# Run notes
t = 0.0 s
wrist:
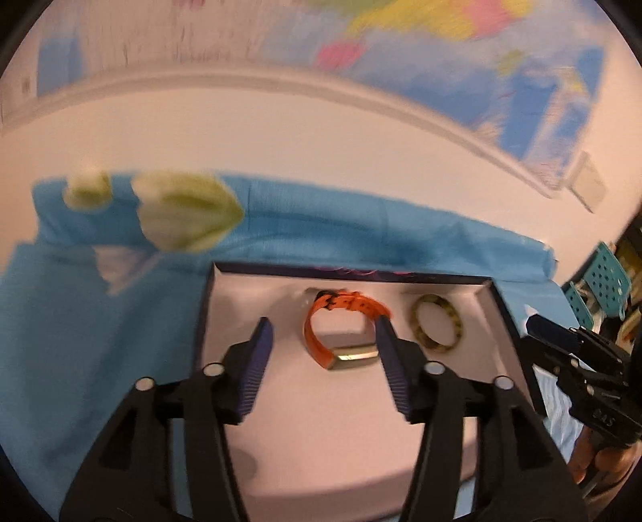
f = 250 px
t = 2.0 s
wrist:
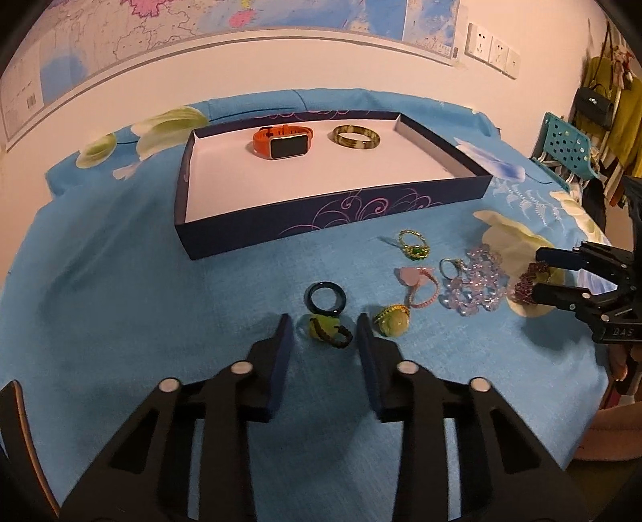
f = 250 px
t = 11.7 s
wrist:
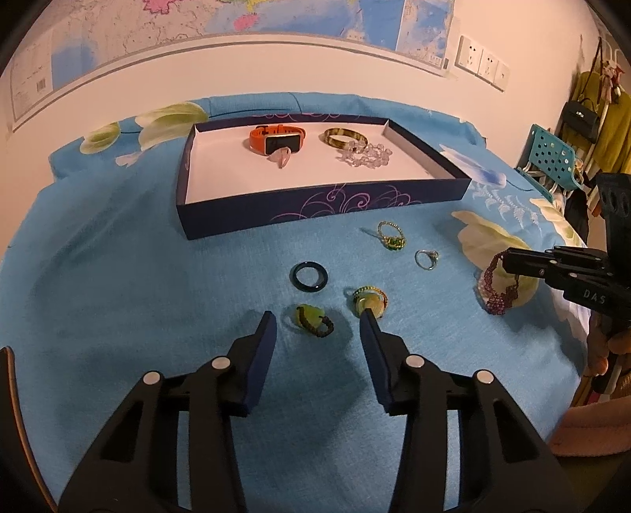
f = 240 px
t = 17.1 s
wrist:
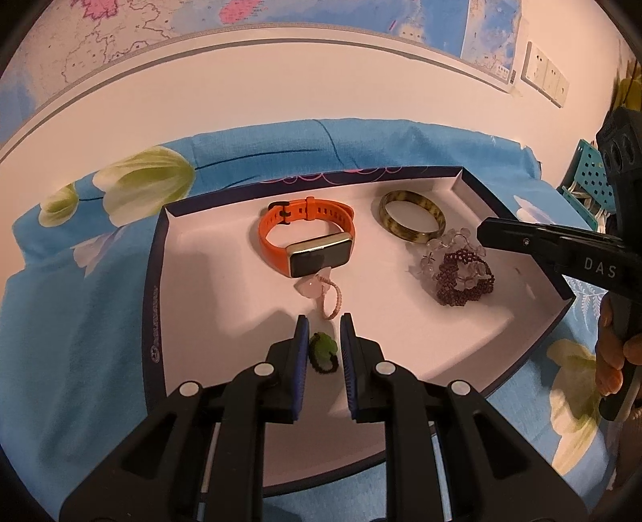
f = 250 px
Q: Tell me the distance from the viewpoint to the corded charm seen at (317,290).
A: About 148 mm.
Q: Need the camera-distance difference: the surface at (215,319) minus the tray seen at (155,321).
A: About 27 mm.
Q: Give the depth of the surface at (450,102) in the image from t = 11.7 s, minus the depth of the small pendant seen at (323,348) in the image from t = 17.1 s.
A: 321 mm.
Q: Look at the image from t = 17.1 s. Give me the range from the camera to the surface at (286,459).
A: About 89 mm.
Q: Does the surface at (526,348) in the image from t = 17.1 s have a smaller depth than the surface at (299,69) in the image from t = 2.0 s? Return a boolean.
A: True
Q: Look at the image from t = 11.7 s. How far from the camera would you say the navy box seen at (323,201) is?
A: About 184 mm.
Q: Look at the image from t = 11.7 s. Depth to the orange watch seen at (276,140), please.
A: About 244 mm.
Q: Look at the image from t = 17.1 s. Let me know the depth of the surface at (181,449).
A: About 41 mm.
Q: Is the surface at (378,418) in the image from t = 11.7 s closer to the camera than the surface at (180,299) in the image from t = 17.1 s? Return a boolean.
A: True
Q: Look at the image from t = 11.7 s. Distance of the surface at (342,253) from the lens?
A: About 172 mm.
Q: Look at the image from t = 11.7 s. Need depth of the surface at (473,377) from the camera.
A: About 63 mm.
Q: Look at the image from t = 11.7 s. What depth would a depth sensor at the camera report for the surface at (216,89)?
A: About 297 mm.
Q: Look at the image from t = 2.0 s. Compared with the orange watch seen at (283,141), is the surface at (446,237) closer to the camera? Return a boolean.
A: True
